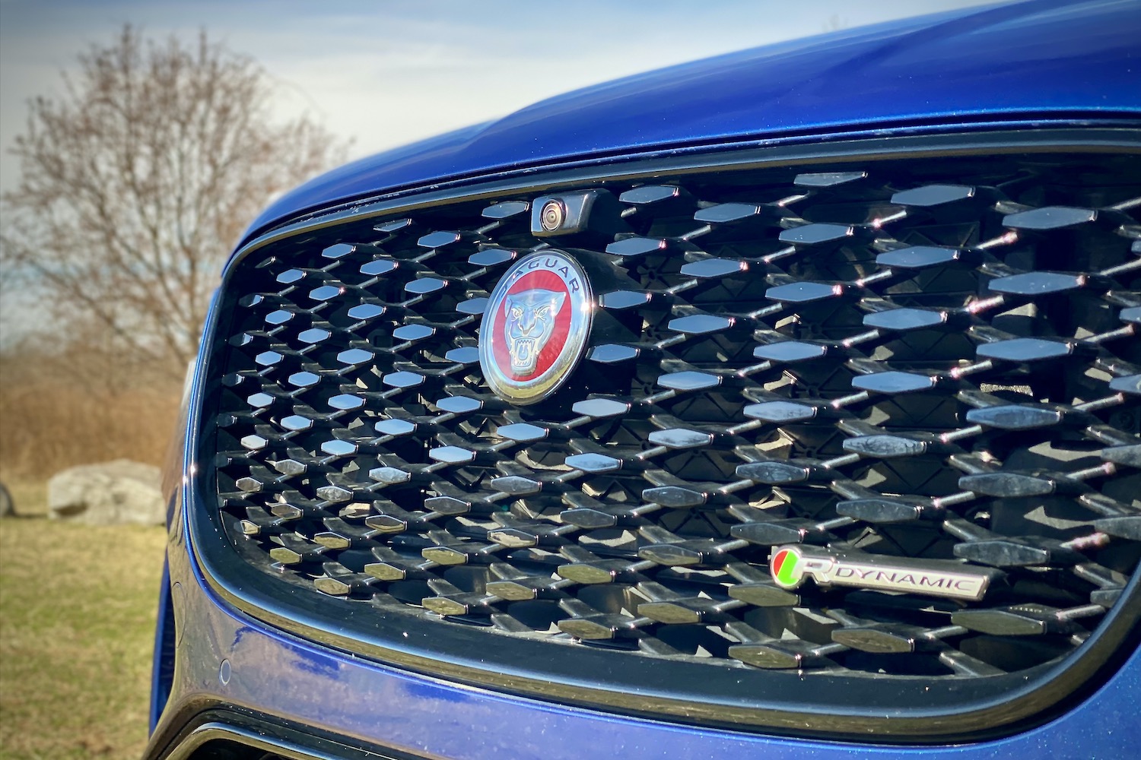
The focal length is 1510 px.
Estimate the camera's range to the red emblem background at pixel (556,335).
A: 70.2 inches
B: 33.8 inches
B: 33.8 inches
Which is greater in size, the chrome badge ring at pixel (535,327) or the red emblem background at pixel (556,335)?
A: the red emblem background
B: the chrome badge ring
B: the chrome badge ring
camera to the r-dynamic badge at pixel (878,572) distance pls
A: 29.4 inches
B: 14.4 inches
A: 29.4 inches
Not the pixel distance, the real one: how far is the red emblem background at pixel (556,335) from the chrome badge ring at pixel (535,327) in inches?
0.6 inches
